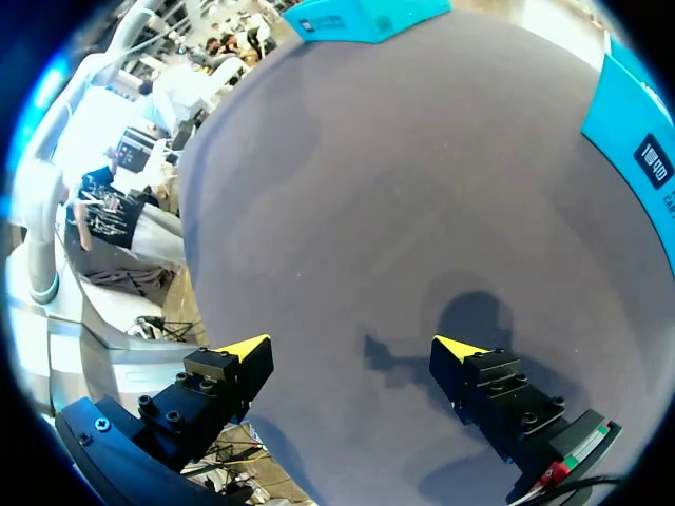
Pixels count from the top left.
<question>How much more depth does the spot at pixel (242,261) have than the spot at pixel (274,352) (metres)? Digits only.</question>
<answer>0.056</answer>
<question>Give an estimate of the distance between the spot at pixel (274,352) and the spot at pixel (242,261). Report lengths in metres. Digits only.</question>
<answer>0.147</answer>
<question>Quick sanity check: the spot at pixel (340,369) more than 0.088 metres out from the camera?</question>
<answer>Yes.</answer>
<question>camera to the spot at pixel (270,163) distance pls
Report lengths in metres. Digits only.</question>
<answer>0.329</answer>
